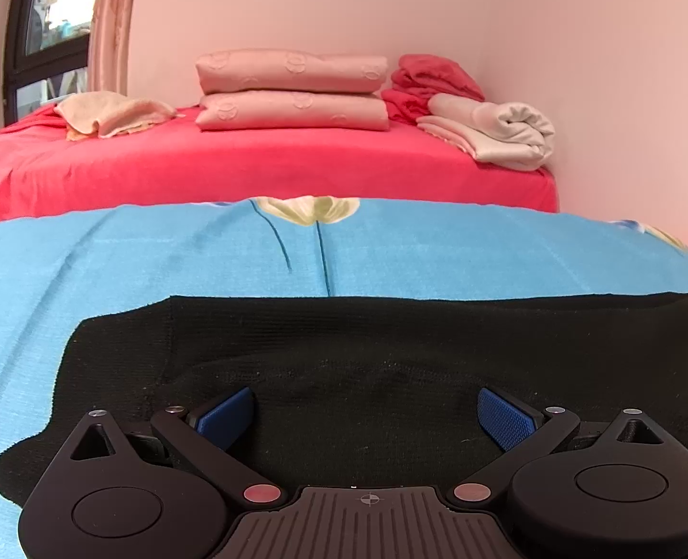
**What's the camera's distance to the rolled cream blanket, in inches?**
30.3 inches

**How far from the camera would you say the peach towel is, in inches?**
30.7 inches

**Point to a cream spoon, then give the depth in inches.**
no cream spoon in view

**What is the distance between the camera and the pink wall at [617, 99], in inches?**
24.9 inches

**Work out which of the point at [203, 120] and the point at [484, 252] is closer to the camera.**
the point at [484, 252]

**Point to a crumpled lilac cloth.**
no crumpled lilac cloth in this image

**Let me know the depth of the point at [75, 235]. In inches, please.**
10.6 inches

**distance from the point at [447, 437] to the red bed at [258, 166], in inches?**
27.8 inches

